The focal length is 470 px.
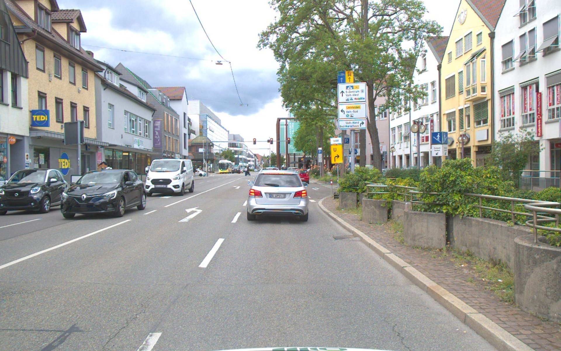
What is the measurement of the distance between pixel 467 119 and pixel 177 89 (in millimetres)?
47202

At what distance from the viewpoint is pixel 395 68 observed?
2887 cm

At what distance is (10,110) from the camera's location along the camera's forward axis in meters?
24.5

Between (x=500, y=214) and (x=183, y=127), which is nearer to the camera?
(x=500, y=214)

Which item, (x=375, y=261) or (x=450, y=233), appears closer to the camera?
(x=375, y=261)

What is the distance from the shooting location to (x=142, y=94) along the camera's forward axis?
51.5m

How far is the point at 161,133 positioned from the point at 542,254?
57.2 metres

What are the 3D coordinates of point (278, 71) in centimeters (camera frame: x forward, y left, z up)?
(3133, 45, 640)

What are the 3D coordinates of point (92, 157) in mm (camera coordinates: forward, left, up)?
(36485, 14899, 1122)

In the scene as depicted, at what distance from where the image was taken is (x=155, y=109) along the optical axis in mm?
58740

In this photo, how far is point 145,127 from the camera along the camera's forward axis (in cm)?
5231

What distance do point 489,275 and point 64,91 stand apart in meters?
31.1

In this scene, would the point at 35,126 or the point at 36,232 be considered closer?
the point at 36,232

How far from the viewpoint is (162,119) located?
193 feet

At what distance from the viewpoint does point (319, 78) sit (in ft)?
88.6

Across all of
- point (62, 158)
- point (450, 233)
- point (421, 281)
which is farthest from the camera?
point (62, 158)

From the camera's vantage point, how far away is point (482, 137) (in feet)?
131

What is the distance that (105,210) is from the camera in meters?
14.3

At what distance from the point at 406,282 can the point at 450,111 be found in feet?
144

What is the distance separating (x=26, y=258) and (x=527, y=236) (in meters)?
7.40

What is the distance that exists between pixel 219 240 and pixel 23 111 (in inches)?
820

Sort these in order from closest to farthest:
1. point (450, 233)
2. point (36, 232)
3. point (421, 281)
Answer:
1. point (421, 281)
2. point (450, 233)
3. point (36, 232)

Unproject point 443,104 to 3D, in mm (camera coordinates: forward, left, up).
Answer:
(48826, -16401, 6721)
